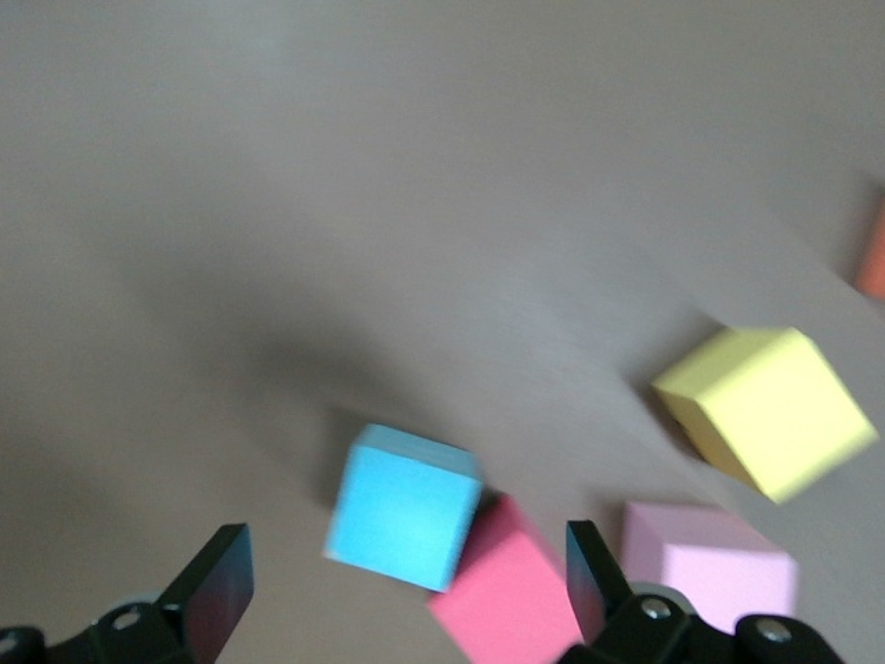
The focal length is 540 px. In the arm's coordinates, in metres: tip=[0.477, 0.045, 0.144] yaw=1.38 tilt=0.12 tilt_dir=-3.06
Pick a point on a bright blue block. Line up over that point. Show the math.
Bright blue block: pixel (410, 487)
Spot straight below the gripper: (429, 453)
Gap right in the image: about -0.009 m
Gap up in the image: about -0.014 m
Image right, in the arm's axes = (cos(yaw), sin(yaw)) = (cos(1.38), sin(1.38)) = (0.190, 0.982)
Image up, in the arm's axes = (-sin(yaw), cos(yaw)) = (-0.982, 0.190)
Move = gap right * image right + gap up * image up = -0.009 * (0.190, 0.982) + (-0.014) * (-0.982, 0.190) = (0.012, -0.011) m
New position = tip + move = (0.477, 0.045) + (0.012, -0.011) = (0.489, 0.034) m
Length of the move = sqrt(0.012^2 + (-0.011)^2) = 0.016 m
Already lined up (within 0.02 m)? 0.016 < 0.02, so yes
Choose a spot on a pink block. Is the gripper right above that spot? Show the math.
Pink block: pixel (505, 609)
Spot straight below the gripper: (429, 453)
Gap right in the image: about 0.036 m
Gap up in the image: about -0.075 m
Image right, in the arm's axes = (cos(yaw), sin(yaw)) = (cos(1.38), sin(1.38)) = (0.190, 0.982)
Image up, in the arm's axes = (-sin(yaw), cos(yaw)) = (-0.982, 0.190)
Move = gap right * image right + gap up * image up = 0.036 * (0.190, 0.982) + (-0.075) * (-0.982, 0.190) = (0.080, 0.021) m
New position = tip + move = (0.477, 0.045) + (0.080, 0.021) = (0.557, 0.066) m
Length of the move = sqrt(0.080^2 + 0.021^2) = 0.083 m
Lined up (within 0.02 m)? 0.083 >= 0.02, so no
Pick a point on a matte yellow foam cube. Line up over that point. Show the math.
Matte yellow foam cube: pixel (764, 407)
Spot straight below the gripper: (429, 453)
Gap right in the image: about 0.160 m
Gap up in the image: about 0.023 m
Image right, in the arm's axes = (cos(yaw), sin(yaw)) = (cos(1.38), sin(1.38)) = (0.190, 0.982)
Image up, in the arm's axes = (-sin(yaw), cos(yaw)) = (-0.982, 0.190)
Move = gap right * image right + gap up * image up = 0.160 * (0.190, 0.982) + 0.023 * (-0.982, 0.190) = (0.008, 0.161) m
New position = tip + move = (0.477, 0.045) + (0.008, 0.161) = (0.485, 0.206) m
Length of the move = sqrt(0.008^2 + 0.161^2) = 0.161 m
Already lined up (within 0.02 m)? 0.161 >= 0.02, so no
